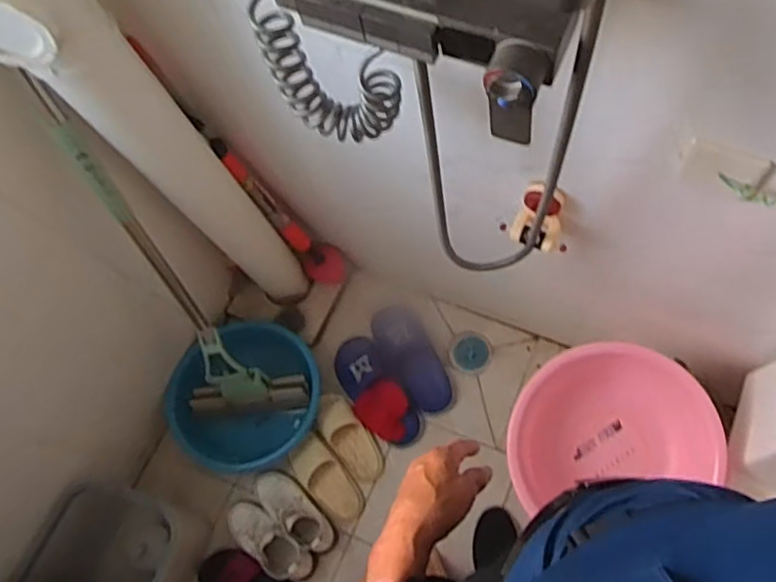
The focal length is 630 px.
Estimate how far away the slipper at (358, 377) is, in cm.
150.4
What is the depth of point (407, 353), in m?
1.504
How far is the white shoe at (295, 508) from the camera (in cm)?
140.4
